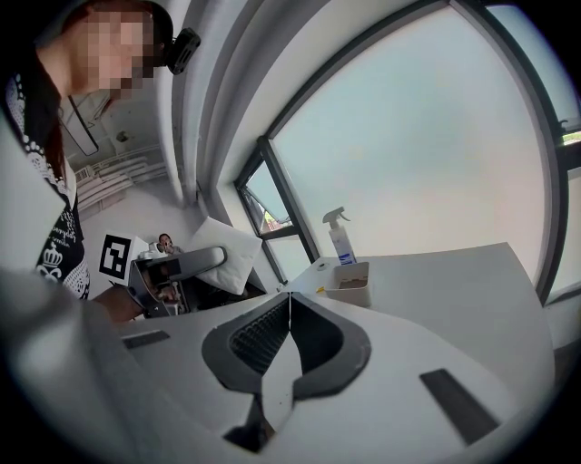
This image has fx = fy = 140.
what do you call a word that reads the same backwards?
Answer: A palindrome
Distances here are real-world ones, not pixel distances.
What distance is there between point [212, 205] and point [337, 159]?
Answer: About 218.3 cm.
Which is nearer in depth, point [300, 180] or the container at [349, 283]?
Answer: The container at [349, 283].
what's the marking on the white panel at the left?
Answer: A black and white square fiducial marker
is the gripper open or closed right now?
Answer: The gripper looks closed, with its black fingertips meeting in the middle.
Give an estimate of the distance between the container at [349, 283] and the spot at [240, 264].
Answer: About 39.1 cm.
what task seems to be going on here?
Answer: Someone seems to be using hand-held grippers at a white table, but the exact task isn't clear.
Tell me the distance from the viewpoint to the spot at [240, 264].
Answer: About 17.7 cm.
